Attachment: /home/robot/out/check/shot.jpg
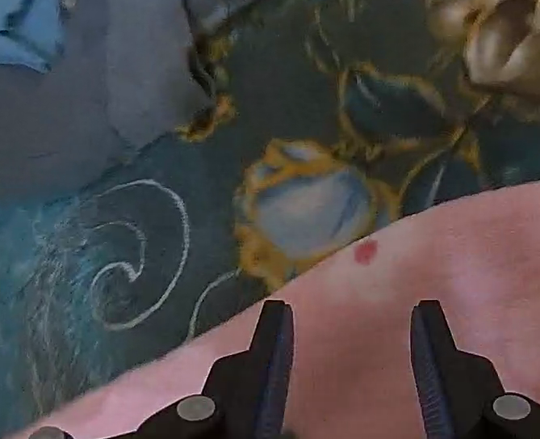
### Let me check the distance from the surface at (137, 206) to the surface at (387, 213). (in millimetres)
142 millimeters.

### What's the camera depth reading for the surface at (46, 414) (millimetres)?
242 millimeters.

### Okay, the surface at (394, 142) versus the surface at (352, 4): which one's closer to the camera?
The surface at (394, 142).

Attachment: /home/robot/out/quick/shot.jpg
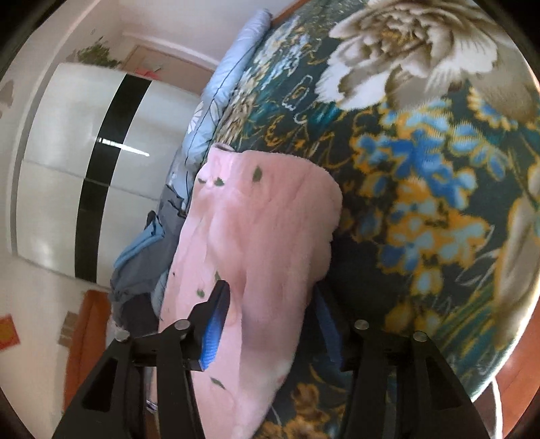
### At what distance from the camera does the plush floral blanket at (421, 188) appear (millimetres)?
82 millimeters.

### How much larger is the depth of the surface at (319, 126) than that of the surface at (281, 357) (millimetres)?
48 millimeters.

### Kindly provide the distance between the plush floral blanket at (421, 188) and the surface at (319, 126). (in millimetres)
104 millimeters.

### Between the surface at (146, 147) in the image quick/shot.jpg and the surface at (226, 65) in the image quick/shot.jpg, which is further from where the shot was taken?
The surface at (146, 147) in the image quick/shot.jpg.

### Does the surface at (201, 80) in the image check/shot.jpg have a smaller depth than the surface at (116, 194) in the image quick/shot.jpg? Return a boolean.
True

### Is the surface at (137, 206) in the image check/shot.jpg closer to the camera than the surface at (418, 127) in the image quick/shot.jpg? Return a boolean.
False

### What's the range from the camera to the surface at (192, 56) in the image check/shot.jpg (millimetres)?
257 millimeters.

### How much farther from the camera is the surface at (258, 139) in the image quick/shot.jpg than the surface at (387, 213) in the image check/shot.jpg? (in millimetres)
60 millimeters.

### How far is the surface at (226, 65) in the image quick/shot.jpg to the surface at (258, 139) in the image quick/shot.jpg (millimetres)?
443 millimeters.

